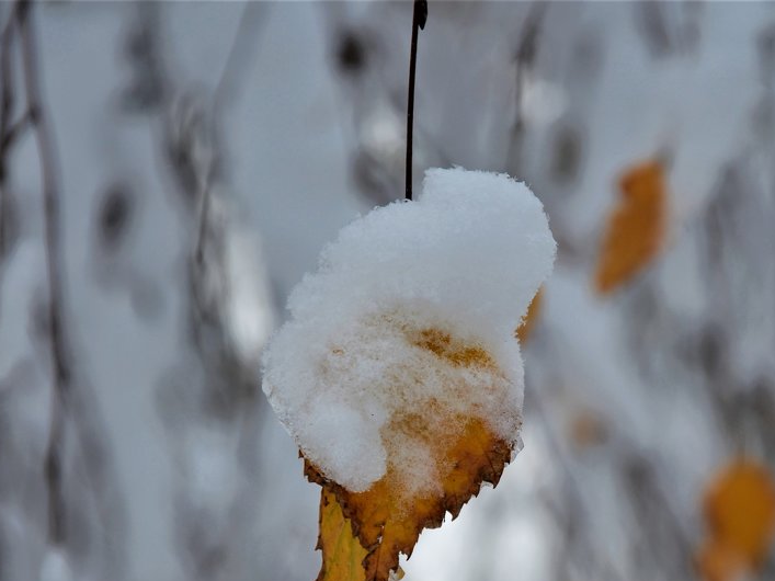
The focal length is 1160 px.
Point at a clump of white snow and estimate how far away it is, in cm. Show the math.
Pixel: (409, 327)
Opposite edges: (309, 458), (522, 184)
Size in pixels = sqrt((522 - 309)^2 + (458 - 184)^2) = 347 px
Physical size: about 3.8 cm
Distance = focal length * physical size / size in pixels = 1160 * 3.8 / 347 = 12.7 cm
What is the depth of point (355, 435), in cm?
12.1
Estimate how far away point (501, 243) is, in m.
0.132
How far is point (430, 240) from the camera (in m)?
0.131
